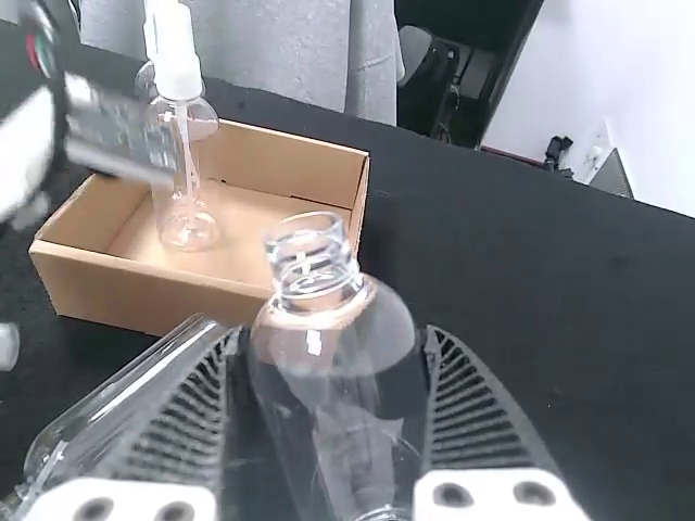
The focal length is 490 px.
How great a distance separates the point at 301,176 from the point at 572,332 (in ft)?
0.656

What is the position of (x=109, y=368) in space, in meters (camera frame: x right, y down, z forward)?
(-0.118, 0.057, 0.249)

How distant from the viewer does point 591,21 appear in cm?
95.1

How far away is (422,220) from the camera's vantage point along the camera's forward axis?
1.168 ft

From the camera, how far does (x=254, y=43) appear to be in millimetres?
475

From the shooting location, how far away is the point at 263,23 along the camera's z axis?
18.31 inches

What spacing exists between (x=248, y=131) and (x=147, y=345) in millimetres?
143

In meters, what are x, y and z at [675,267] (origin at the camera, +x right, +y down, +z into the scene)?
(0.243, 0.008, 0.358)

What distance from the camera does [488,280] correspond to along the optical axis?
0.323 meters

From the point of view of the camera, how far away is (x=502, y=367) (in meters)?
0.279

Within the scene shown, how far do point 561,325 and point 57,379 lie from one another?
0.284 metres

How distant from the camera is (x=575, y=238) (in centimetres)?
36.5

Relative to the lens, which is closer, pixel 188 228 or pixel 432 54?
pixel 188 228

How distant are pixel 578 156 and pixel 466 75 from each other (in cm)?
31.3

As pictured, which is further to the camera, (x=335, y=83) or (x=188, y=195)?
(x=335, y=83)

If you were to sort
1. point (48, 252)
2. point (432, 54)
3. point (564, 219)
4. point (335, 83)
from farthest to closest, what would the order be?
point (432, 54) → point (335, 83) → point (564, 219) → point (48, 252)

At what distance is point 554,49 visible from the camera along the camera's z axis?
1.009m
